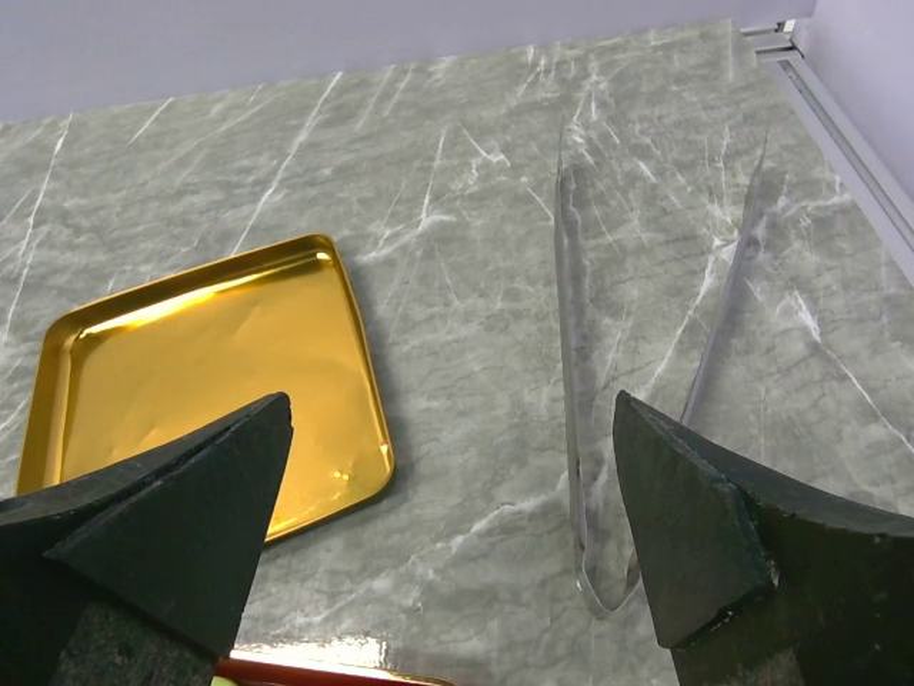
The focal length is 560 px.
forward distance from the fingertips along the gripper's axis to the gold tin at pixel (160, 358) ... 11.0 cm.
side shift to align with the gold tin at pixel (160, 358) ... 16.8 cm left.
